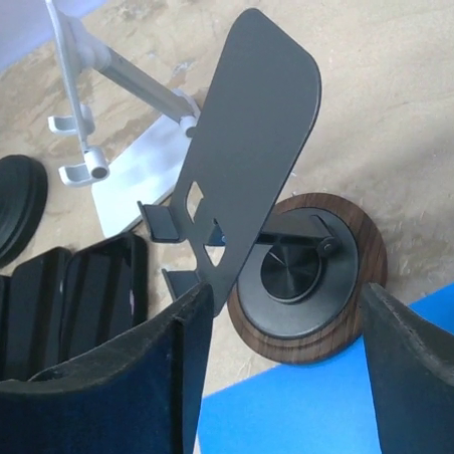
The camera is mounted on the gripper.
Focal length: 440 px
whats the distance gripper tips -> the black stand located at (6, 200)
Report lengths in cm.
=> 34.4 cm.
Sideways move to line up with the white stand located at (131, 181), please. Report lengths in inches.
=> Left 4.6 in.
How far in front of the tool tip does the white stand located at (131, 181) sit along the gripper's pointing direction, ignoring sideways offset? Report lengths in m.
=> 0.159 m.
